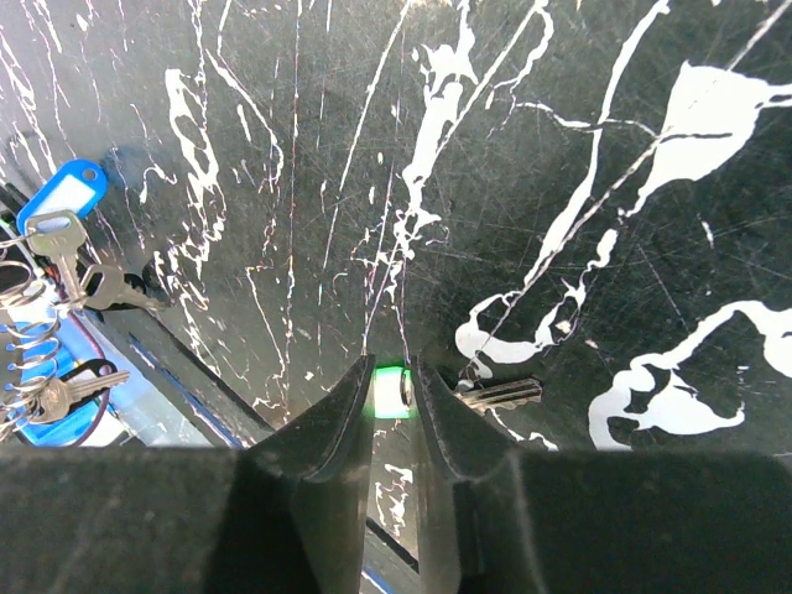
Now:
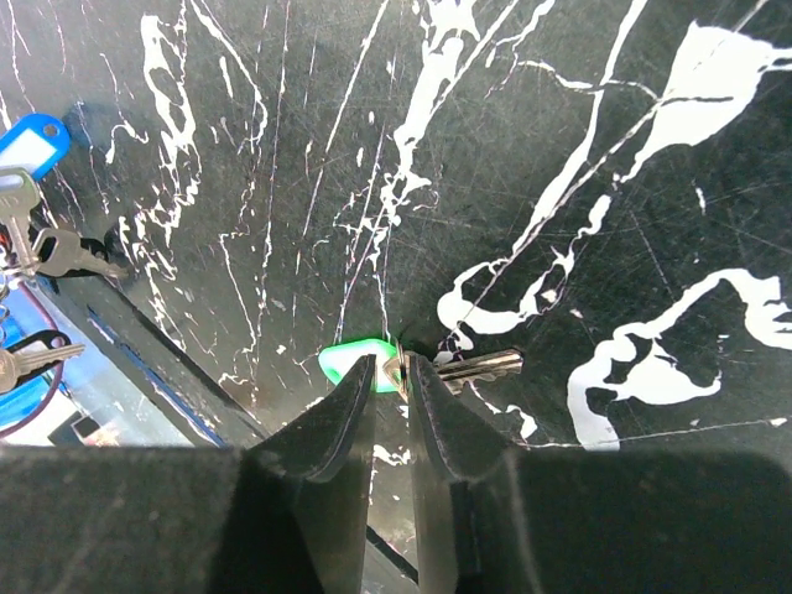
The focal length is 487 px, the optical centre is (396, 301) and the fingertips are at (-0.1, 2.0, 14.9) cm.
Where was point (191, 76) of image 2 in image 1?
[212, 122]
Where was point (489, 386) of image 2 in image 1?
[510, 414]
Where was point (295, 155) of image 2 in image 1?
[311, 193]
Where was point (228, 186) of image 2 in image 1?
[251, 223]
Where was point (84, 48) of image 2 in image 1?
[116, 100]
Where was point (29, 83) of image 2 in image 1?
[69, 132]
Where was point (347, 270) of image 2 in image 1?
[366, 301]
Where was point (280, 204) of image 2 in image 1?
[300, 240]
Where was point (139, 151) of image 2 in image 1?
[169, 191]
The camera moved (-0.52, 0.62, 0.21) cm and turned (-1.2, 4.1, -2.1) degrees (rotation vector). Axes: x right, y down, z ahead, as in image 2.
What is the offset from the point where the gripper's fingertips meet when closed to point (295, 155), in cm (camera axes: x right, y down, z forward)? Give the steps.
In image 1: (311, 193)
Lens distortion: small
With the camera's turn undone = (311, 193) rotated by (1.2, -4.1, 2.1) degrees = (278, 177)
Shift in y = 177 - 155 = 22 px
Pixels from centre = 177 - 301 = -124 px
Depth = (focal length * move down - pixels from centre * move ahead) / shift = (487 * 0.62 - (-124) * 0.21) / 22 = (301.94 - (-26.04)) / 22 = 327.98 / 22 = 14.9 cm
Right of the camera = (x - centre x) * depth / focal length = (295 - 396) * 14.9 / 487 = -3.1 cm
Down from the camera = (y - centre y) * depth / focal length = (155 - 301) * 14.9 / 487 = -4.5 cm
Offset = (right, down, depth) - fingertips = (-3.1, -4.5, 14.9) - (-0.1, 2.0, 14.9) = (-3.0, -6.5, 0.0) cm
Would the fingertips close on that exact spot? no
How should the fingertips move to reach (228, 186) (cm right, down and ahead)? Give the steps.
In image 1: (251, 223)
Lens distortion: small
With the camera's turn undone = (251, 223) rotated by (1.2, -4.1, 2.1) degrees = (215, 204)
Shift in y = 204 - 186 = 18 px
Pixels from centre = 204 - 301 = -97 px
Depth = (focal length * move down - pixels from centre * move ahead) / shift = (487 * 0.62 - (-97) * 0.21) / 18 = (301.94 - (-20.37)) / 18 = 322.31 / 18 = 17.9 cm
Right of the camera = (x - centre x) * depth / focal length = (228 - 396) * 17.9 / 487 = -6.2 cm
Down from the camera = (y - centre y) * depth / focal length = (186 - 301) * 17.9 / 487 = -4.2 cm
Offset = (right, down, depth) - fingertips = (-6.2, -4.2, 17.9) - (-0.1, 2.0, 14.9) = (-6.1, -6.2, 3.0) cm
Would the fingertips close on that exact spot? no
